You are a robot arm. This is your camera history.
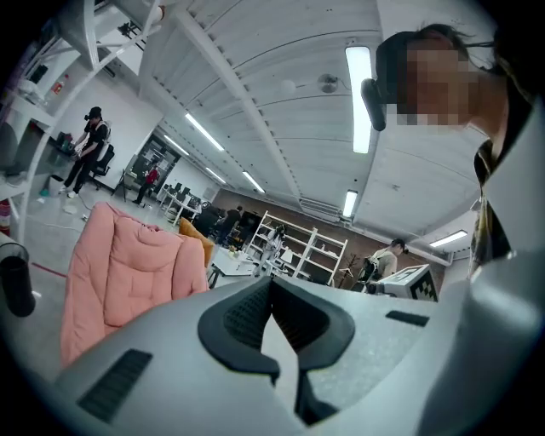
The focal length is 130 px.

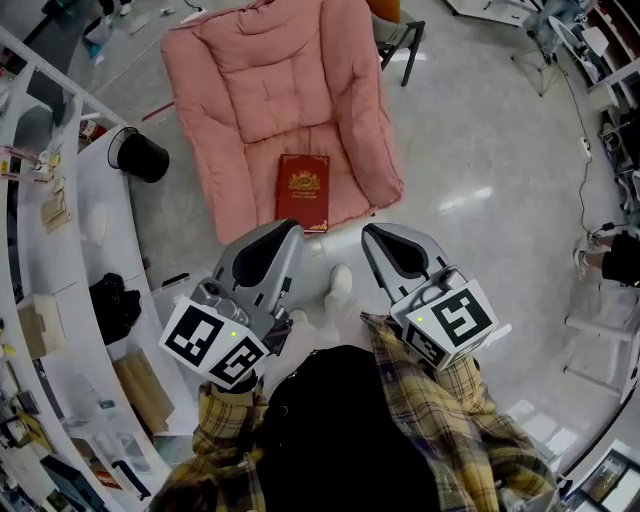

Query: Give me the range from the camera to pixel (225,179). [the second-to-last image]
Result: 4.93 m
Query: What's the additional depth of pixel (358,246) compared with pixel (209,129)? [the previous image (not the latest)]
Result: 0.67 m
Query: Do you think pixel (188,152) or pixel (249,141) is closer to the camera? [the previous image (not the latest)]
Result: pixel (249,141)
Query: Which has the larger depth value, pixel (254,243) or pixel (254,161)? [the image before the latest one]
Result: pixel (254,243)
